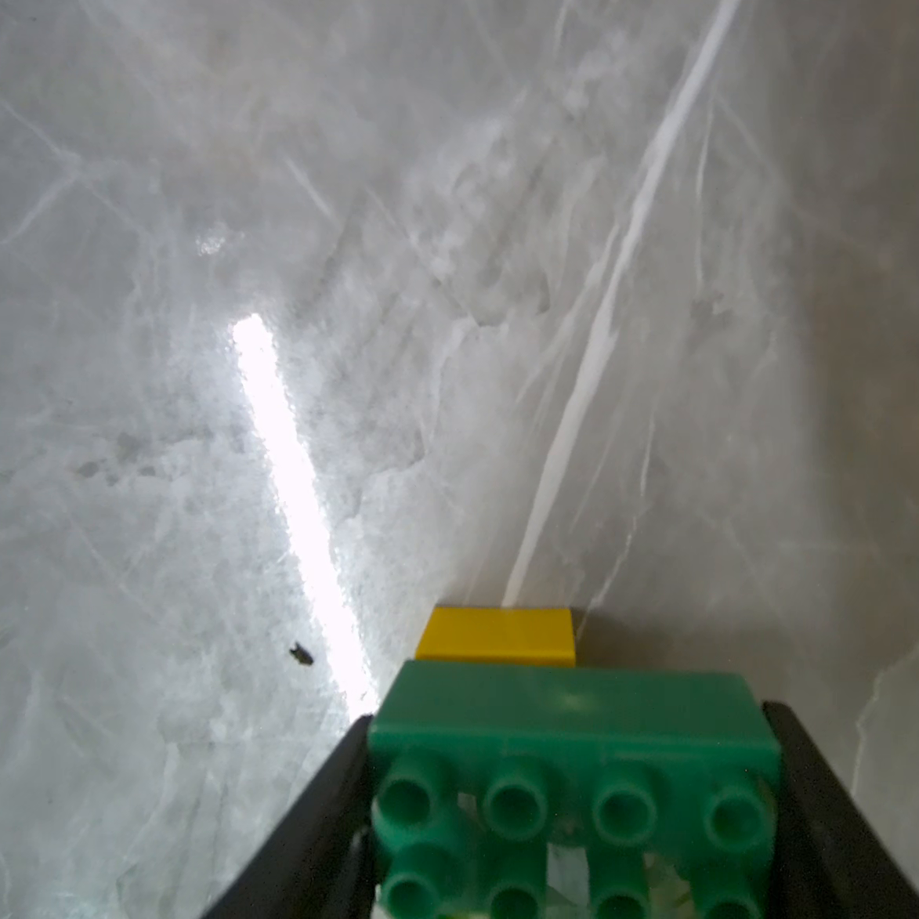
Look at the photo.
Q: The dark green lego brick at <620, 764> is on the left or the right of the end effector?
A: Right
